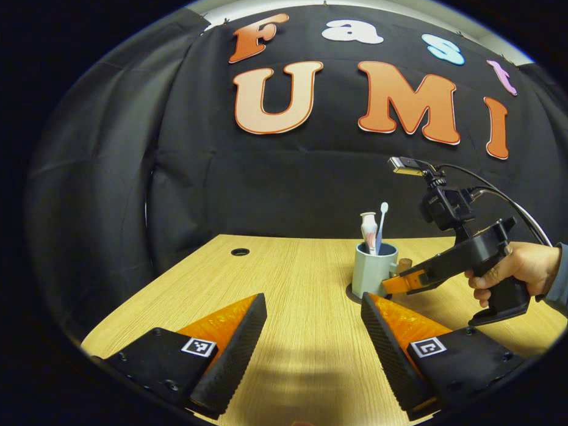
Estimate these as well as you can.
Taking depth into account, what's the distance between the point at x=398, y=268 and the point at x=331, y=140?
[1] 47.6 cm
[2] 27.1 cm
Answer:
[1]
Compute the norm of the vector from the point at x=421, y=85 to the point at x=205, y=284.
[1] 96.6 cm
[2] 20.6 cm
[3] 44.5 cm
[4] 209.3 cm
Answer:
[1]
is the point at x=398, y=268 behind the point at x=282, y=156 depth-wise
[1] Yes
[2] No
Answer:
[2]
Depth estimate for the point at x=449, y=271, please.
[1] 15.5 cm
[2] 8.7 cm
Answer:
[1]
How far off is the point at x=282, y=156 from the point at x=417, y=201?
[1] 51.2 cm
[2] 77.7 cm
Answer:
[1]
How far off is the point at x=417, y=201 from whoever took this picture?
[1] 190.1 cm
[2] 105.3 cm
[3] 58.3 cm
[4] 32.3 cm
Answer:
[3]
